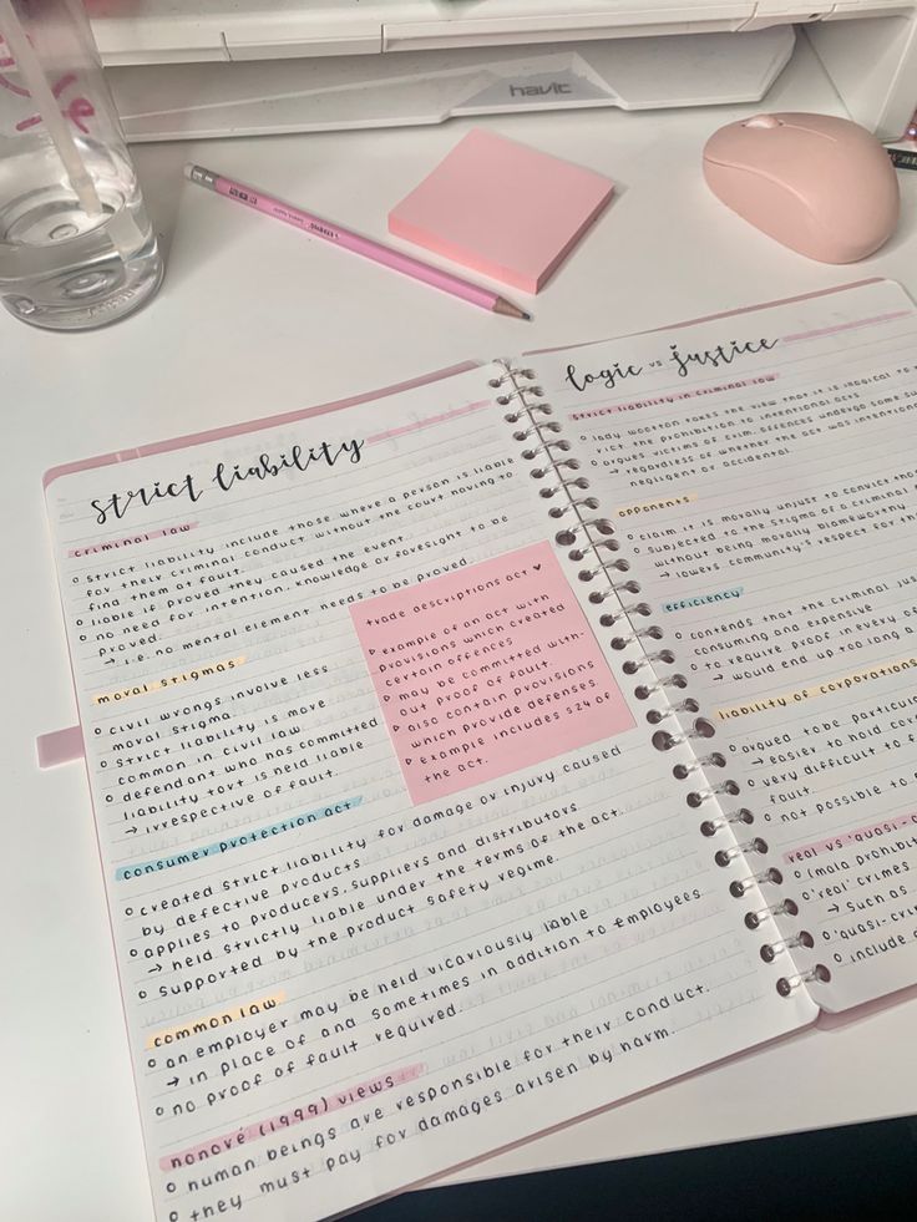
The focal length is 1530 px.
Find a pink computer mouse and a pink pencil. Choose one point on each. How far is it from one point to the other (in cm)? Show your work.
Pink computer mouse: at (806, 182), depth ≈ 60.9 cm
Pink pencil: at (354, 242), depth ≈ 63.0 cm
Difference across the image ≈ 18.2 cm
Depth difference = 63.0 - 60.9 = 2.1 cm
Straight-line distance = √(difference across the image² + depth difference²) = √(18.2² + 2.1²) = 18.3 cm
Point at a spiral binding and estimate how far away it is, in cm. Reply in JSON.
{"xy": [663, 740], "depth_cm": 51.1}
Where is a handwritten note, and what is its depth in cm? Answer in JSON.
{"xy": [487, 673], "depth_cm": 52.5}
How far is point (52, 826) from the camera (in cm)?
51.0
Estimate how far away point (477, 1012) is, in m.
0.47
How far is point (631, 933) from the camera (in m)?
0.48
